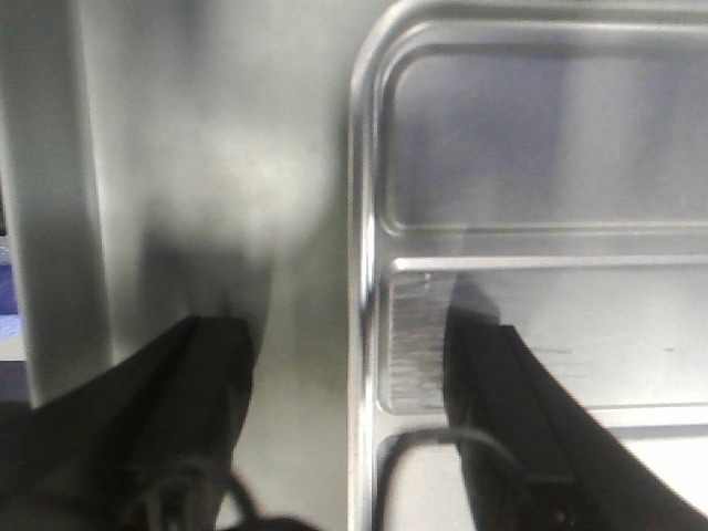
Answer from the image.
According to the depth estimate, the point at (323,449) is 13.9 cm from the camera.
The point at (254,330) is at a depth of 13.1 cm.
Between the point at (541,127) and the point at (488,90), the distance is 1.4 cm.
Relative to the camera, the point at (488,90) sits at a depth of 11.5 cm.
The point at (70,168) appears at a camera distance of 11.8 cm.
